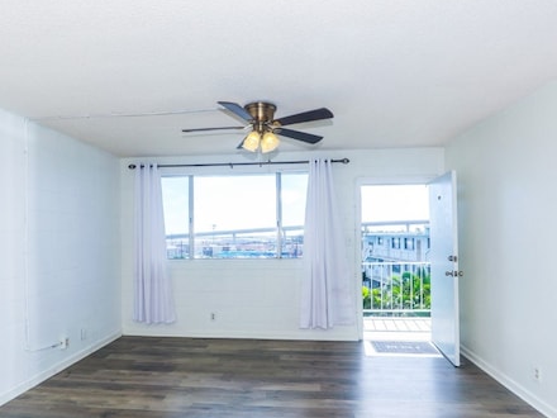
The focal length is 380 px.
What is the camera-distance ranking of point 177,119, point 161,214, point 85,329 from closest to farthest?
point 177,119 → point 85,329 → point 161,214

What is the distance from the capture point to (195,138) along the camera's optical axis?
396 cm

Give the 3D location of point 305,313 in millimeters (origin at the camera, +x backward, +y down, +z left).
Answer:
(-4487, 1258, -315)

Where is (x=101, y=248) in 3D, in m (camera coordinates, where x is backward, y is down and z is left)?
(-4.32, 0.48, 2.11)

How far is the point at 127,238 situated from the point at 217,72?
3.22 meters

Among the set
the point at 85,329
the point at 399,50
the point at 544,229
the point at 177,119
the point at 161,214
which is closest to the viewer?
the point at 399,50

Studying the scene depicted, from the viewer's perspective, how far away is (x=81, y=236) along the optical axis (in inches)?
154

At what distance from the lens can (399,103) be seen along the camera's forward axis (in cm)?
306

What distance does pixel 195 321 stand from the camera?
15.6ft

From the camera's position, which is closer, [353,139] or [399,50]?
[399,50]

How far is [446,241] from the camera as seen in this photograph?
4024mm

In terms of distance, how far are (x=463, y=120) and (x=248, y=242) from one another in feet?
8.85

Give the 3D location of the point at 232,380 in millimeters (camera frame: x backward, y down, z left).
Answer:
(-3313, 1554, 424)

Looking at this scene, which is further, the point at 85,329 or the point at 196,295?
the point at 196,295

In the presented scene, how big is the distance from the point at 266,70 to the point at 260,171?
2.49 m

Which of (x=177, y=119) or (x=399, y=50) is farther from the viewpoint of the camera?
(x=177, y=119)

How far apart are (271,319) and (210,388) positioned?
163cm

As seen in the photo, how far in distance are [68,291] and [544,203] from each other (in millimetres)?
4209

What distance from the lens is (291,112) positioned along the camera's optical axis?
10.4ft

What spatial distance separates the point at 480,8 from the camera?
1771 mm

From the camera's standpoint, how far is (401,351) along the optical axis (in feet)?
13.6

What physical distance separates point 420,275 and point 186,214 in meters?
3.42

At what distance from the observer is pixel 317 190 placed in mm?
4580
